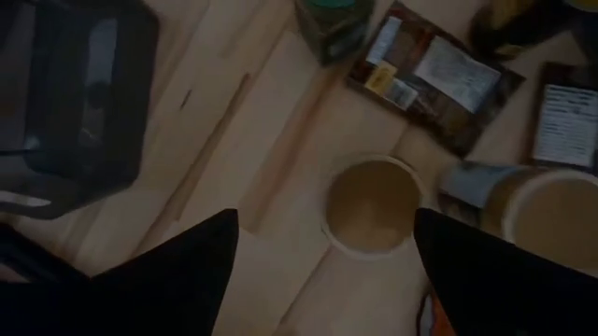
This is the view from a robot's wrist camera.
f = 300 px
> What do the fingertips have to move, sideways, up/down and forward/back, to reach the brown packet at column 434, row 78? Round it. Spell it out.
ten centimetres right, four centimetres up and sixteen centimetres forward
